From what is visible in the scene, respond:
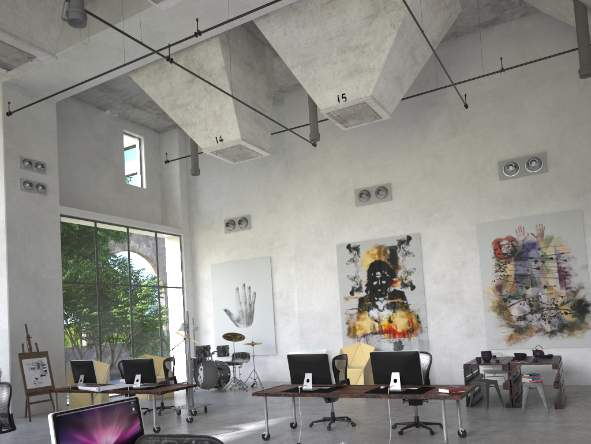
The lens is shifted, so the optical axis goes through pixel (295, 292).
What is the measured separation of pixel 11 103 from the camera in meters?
12.1

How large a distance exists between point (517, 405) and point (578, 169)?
18.8ft

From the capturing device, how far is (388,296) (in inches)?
525

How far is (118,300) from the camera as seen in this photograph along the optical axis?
32.0 metres

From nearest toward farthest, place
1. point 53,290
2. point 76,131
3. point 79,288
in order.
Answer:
point 53,290, point 76,131, point 79,288

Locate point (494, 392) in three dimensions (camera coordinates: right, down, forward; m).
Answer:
(4.26, 2.14, 10.83)

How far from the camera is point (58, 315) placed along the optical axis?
12.6 m

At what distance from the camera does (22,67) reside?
299 inches

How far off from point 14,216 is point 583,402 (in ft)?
41.5

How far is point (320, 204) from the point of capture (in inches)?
567

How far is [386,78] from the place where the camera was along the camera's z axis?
9736mm

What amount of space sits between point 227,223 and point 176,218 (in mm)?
1930

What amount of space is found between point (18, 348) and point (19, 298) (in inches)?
45.3

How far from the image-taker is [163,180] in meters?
17.4

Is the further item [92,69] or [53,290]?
[53,290]

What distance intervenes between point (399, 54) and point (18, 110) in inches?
329

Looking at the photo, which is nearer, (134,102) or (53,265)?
(53,265)

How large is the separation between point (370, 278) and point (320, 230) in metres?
2.07

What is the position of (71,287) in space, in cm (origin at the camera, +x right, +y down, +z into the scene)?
(-1250, -31, 2833)

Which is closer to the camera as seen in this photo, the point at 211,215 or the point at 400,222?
the point at 400,222

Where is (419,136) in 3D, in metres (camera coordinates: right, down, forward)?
(3.18, -4.00, 13.03)

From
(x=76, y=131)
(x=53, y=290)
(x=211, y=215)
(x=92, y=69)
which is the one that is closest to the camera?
(x=92, y=69)

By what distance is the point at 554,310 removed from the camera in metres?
11.4
